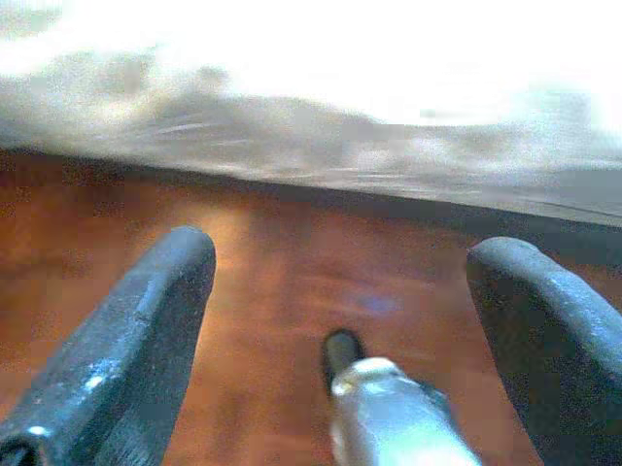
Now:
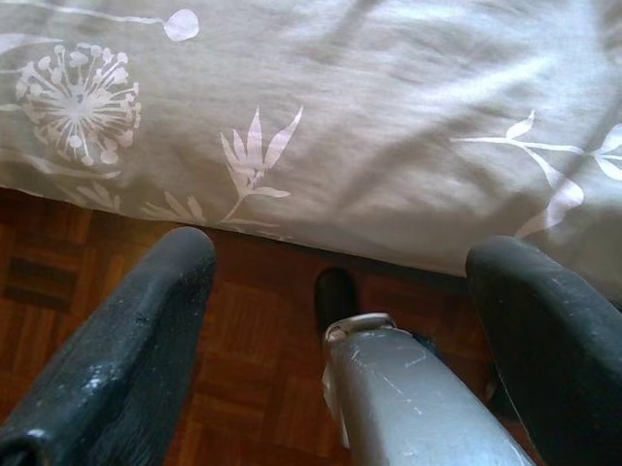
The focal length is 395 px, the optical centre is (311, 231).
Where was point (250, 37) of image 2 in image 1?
out of view
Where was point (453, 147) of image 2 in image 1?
out of view
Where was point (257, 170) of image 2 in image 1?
out of view
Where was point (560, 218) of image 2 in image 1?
out of view
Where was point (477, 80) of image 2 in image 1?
out of view
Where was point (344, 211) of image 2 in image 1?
out of view
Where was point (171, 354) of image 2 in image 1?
on the gripper
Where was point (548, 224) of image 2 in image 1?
out of view
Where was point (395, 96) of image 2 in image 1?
out of view
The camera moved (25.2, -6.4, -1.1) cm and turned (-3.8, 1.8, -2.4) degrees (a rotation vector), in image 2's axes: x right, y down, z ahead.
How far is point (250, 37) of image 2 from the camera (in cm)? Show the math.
Same point in image 1: out of view, so can't triangulate
Depth: about 25.0 cm
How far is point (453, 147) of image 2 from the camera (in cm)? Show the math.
Same point in image 1: out of view, so can't triangulate
Depth: about 24.1 cm
